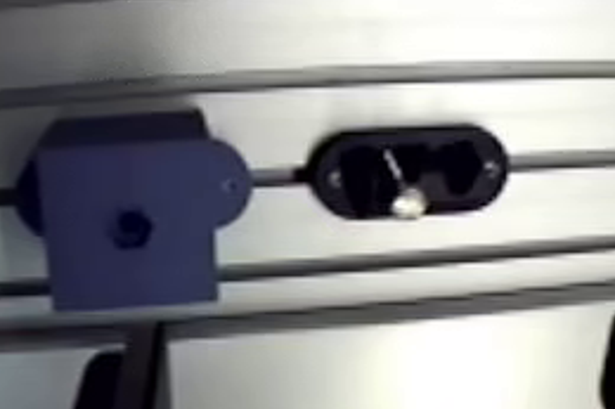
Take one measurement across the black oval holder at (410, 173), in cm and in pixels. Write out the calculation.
Actual span: about 10.7 cm
Edges: (301, 177), (507, 168)
Apparent span = sqrt((507 - 301)^2 + (177 - 168)^2) = 206 px
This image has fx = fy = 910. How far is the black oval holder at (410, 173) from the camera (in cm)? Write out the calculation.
Depth = focal length * actual span / apparent span = 910 * 10.7 / 206 = 47.3 cm
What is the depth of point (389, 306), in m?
0.489
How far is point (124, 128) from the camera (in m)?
0.410
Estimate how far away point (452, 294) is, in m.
0.491
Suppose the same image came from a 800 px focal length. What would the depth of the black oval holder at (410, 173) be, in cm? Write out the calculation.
Depth = focal length * actual span / apparent span = 800 * 10.7 / 206 = 41.6 cm
